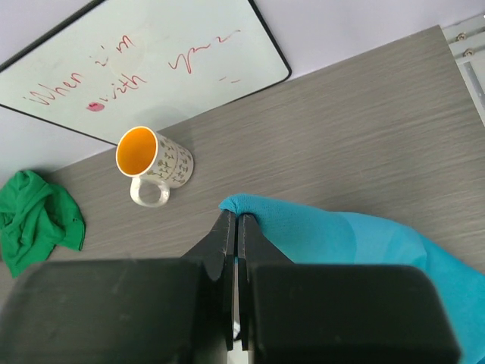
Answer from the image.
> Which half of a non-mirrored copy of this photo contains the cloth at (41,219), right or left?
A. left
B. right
A. left
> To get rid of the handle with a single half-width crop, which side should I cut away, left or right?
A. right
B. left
B. left
